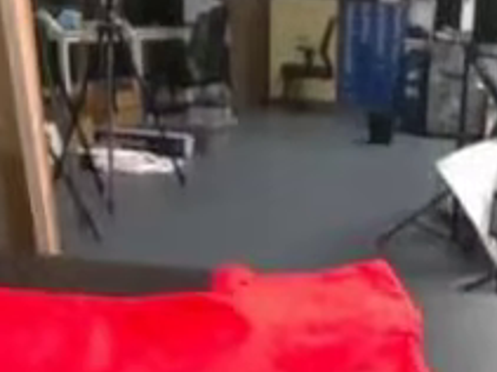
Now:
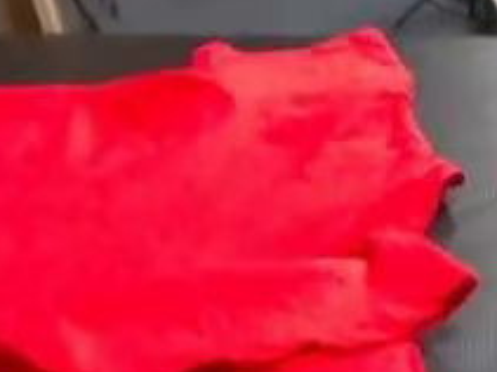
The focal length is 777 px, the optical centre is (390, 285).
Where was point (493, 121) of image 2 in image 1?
out of view
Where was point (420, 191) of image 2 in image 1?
out of view
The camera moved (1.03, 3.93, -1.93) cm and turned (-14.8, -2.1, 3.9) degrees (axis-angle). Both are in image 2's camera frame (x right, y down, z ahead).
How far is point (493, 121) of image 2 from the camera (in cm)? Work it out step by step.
Match in image 1: out of view, so can't triangulate
Depth: about 47.1 cm
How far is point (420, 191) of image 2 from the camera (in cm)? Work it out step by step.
Match in image 1: out of view, so can't triangulate
Depth: about 35.9 cm
